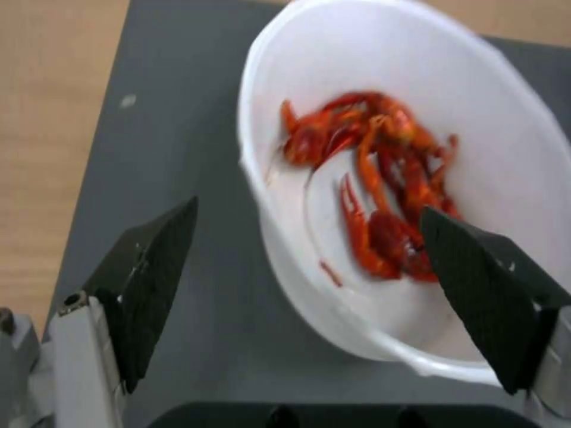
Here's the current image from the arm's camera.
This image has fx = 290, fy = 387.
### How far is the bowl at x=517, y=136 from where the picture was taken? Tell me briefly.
Estimated at 22.8 centimetres.

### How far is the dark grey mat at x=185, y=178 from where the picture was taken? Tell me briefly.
Estimated at 27.3 centimetres.

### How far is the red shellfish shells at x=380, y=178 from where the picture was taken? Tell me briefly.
Estimated at 27.9 centimetres.

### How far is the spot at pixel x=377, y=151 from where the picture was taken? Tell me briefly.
Estimated at 28.3 centimetres.

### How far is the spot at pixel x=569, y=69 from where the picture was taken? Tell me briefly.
Estimated at 46.7 centimetres.

